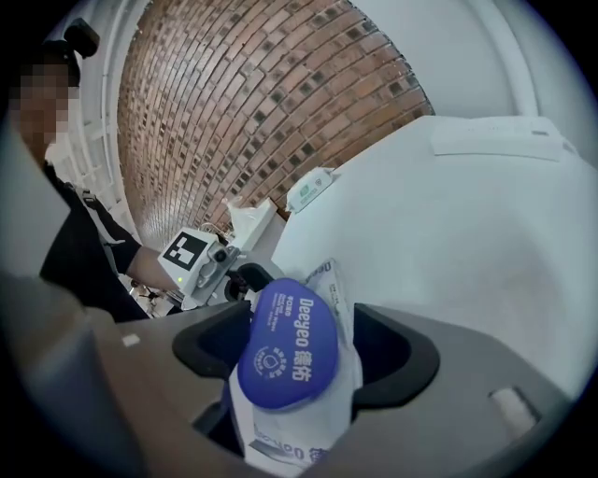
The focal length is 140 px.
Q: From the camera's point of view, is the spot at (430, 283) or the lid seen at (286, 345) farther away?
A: the spot at (430, 283)
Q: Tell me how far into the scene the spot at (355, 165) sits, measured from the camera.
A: 16.0 in
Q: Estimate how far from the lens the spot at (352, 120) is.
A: 16.5 in
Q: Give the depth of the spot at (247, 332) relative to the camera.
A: 2.9 in
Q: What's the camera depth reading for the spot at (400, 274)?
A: 5.1 in
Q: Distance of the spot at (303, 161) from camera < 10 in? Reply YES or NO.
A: NO
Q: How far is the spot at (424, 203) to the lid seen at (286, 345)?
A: 8.7 in
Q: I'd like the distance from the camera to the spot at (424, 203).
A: 6.1 in
